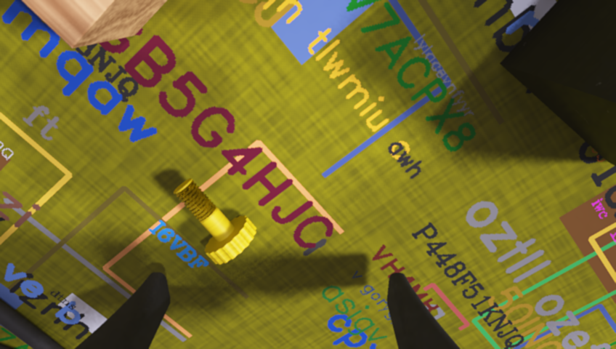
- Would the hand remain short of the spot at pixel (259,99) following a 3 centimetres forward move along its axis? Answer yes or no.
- No.
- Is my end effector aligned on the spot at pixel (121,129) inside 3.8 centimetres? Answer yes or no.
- No.
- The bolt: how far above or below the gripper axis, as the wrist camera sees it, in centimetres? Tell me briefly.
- A correction of 3 centimetres up.
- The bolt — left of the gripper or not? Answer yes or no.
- Yes.
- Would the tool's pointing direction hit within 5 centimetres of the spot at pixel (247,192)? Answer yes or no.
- Yes.
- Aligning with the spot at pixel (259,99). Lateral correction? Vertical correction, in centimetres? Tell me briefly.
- Approximately 0 centimetres left and 7 centimetres up.
